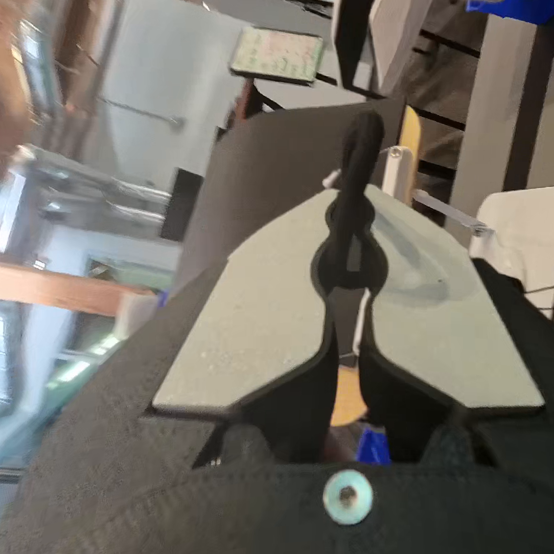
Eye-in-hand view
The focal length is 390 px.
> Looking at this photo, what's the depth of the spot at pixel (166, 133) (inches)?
176.4in.
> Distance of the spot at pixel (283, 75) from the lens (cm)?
138.7cm.
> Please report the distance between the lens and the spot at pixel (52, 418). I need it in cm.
498.6cm.
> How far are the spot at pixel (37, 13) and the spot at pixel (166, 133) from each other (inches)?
68.6in.
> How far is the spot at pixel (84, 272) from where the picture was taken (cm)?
405.9cm.
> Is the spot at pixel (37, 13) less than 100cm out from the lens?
No.
